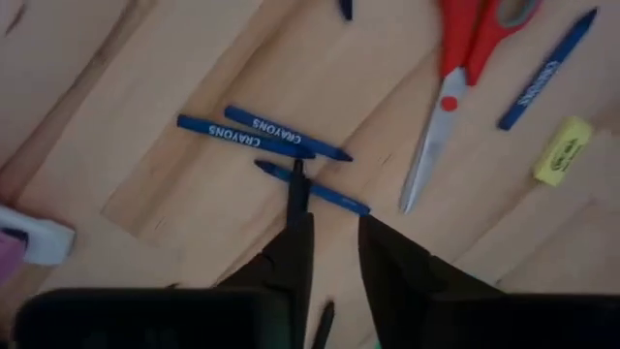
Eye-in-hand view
Would pushing the blue crayon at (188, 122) toward the yellow eraser send it rightward in this image? Yes.
If the image were flipped only top to bottom, which side of the yellow eraser would the blue crayon be on, right or left? Left.
